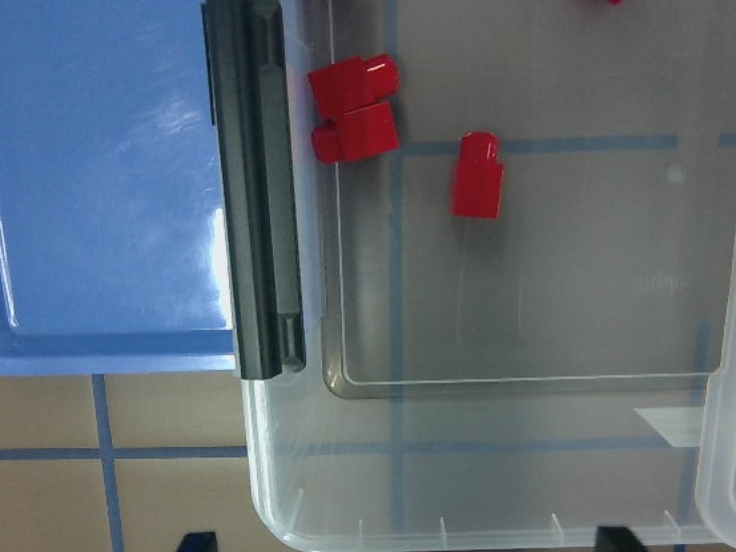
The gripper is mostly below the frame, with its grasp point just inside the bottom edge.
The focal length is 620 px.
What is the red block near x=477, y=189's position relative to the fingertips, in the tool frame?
right by 2.7 inches, up by 4.6 inches and forward by 10.8 inches

